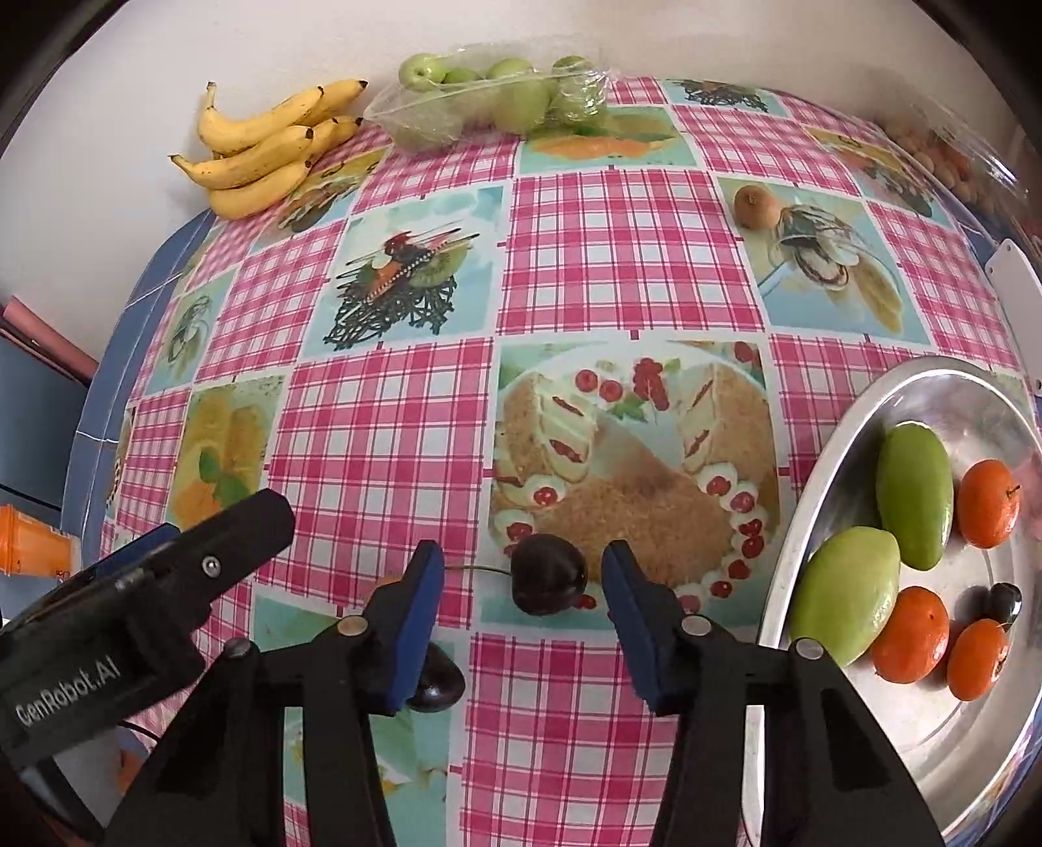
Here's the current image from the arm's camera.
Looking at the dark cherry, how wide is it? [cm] 2.5
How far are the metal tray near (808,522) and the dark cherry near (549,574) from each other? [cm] 8.3
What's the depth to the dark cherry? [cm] 12.1
